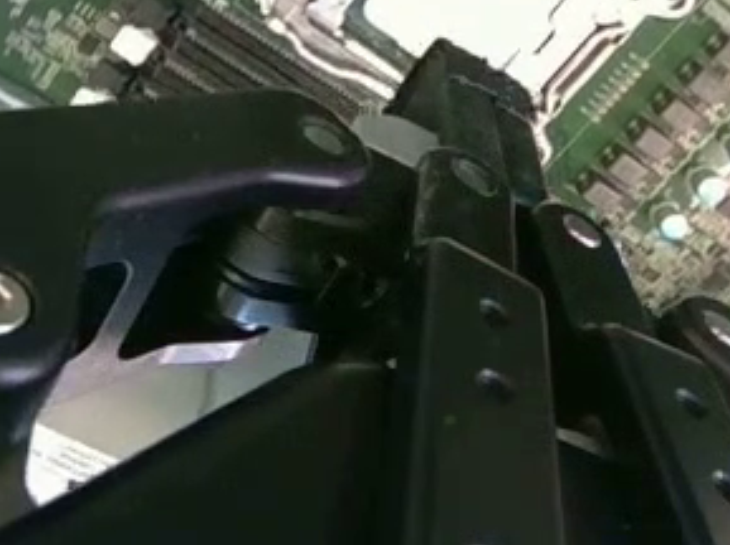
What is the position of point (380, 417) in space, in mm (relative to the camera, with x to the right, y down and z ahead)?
(1, 12, 87)

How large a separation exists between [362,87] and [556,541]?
201 millimetres

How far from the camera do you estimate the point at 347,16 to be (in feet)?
0.810

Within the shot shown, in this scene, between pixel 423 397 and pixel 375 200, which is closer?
pixel 423 397

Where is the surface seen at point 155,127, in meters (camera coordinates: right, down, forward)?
(-0.021, -0.015, 0.102)

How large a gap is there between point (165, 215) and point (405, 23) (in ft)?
0.533

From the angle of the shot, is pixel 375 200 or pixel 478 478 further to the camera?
pixel 375 200

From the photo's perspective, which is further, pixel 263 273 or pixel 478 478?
pixel 263 273

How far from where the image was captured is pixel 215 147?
10.4cm

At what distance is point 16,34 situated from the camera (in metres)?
0.254

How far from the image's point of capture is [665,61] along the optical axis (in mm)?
263

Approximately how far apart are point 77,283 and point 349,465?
2.6 centimetres

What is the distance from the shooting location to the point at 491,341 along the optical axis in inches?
3.64

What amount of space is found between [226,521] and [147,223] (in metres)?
0.033

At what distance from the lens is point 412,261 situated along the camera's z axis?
0.104 meters

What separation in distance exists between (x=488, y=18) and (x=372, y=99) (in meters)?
0.039

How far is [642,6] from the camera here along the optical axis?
248 millimetres

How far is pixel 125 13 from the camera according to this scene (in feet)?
0.822

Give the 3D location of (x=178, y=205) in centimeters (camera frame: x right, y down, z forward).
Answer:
(-1.8, -0.7, 9.7)

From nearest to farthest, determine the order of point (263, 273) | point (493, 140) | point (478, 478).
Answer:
point (478, 478) < point (263, 273) < point (493, 140)

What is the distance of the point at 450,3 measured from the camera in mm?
243

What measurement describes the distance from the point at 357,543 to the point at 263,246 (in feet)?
0.141

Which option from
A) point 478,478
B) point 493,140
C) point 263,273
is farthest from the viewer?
point 493,140
